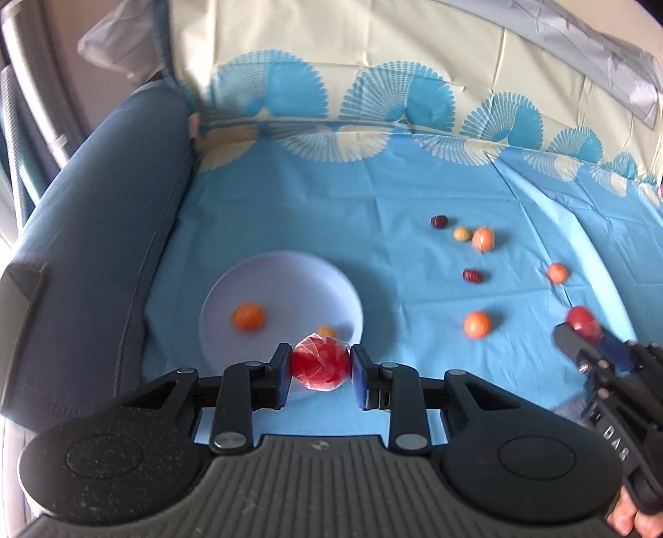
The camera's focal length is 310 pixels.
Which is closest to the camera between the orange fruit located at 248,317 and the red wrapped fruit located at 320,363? red wrapped fruit
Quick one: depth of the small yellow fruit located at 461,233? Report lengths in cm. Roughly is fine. 46
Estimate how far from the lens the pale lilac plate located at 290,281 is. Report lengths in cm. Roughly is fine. 41
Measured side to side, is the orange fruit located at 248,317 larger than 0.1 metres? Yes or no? no
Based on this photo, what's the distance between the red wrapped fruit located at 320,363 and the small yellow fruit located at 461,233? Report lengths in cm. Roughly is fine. 42
